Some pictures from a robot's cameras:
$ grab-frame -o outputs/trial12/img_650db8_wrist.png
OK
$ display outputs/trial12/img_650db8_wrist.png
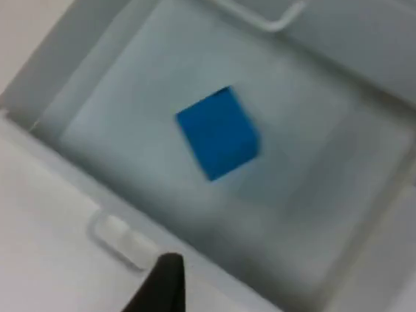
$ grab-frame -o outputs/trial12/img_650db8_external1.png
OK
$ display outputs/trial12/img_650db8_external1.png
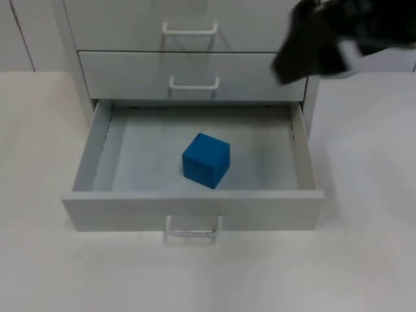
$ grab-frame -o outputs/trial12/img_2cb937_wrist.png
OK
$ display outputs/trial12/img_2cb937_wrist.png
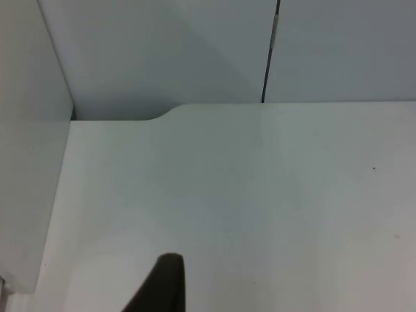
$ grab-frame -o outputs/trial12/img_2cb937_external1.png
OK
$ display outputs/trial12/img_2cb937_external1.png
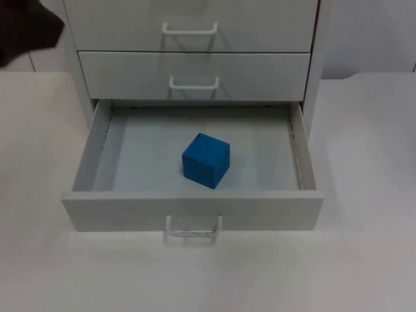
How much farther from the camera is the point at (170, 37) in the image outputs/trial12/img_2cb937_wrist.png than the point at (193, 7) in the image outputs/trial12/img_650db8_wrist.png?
86 millimetres
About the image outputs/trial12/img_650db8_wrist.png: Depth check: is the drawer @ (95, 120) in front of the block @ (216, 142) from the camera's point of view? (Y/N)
N
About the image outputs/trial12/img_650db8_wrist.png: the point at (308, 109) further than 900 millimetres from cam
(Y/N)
N
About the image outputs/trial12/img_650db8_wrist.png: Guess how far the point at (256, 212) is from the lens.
371 millimetres
